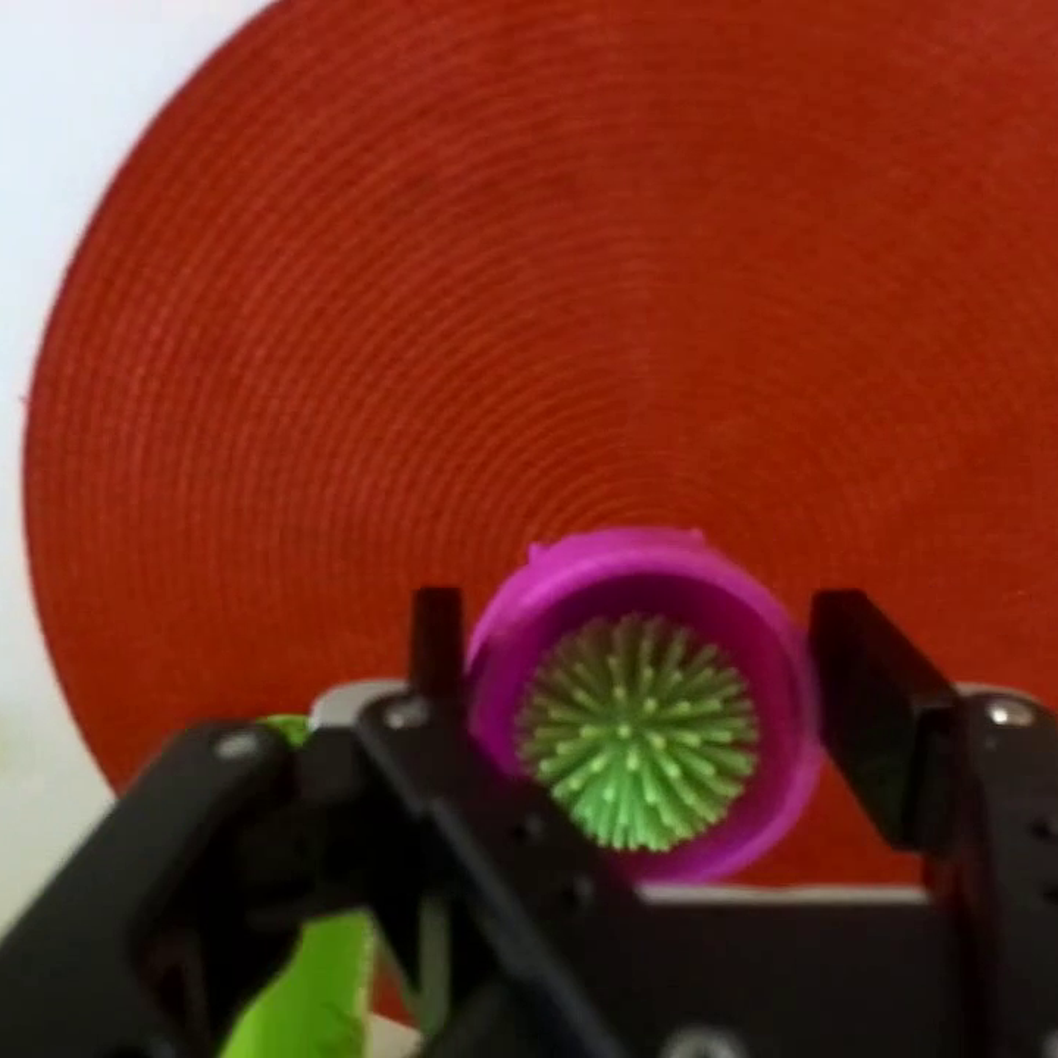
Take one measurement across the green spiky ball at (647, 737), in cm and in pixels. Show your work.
True span: about 3.8 cm
Edges: (559, 642), (722, 817)
Apparent span = sqrt((722 - 559)^2 + (817 - 642)^2) = 239 px
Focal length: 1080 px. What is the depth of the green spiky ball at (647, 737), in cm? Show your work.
Depth = focal length * true span / apparent span = 1080 * 3.8 / 239 = 17.2 cm
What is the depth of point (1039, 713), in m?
0.126
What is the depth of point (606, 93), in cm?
27.6
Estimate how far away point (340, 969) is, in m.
0.259
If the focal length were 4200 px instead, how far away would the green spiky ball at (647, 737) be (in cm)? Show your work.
Depth = focal length * true span / apparent span = 4200 * 3.8 / 239 = 66.8 cm
